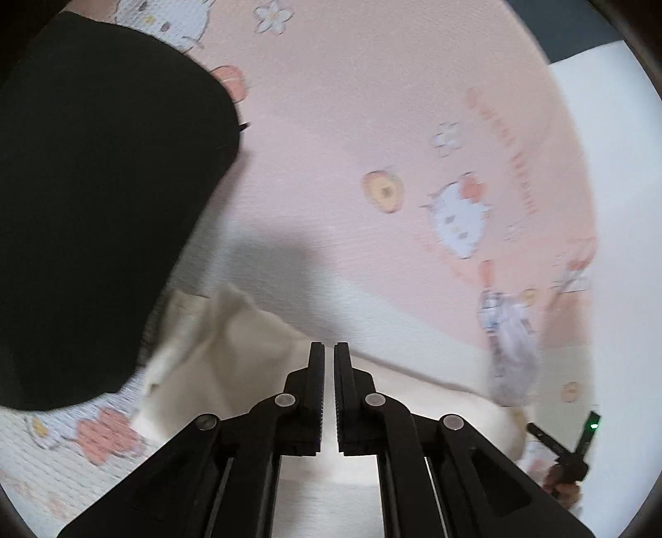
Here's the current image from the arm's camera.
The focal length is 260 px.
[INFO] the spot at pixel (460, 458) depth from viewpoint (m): 0.05
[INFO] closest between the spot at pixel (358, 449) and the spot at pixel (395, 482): spot at pixel (395, 482)
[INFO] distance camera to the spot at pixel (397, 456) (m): 0.05
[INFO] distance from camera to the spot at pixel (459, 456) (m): 0.05
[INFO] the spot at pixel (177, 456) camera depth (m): 0.05
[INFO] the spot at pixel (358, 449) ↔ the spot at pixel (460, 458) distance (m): 0.03
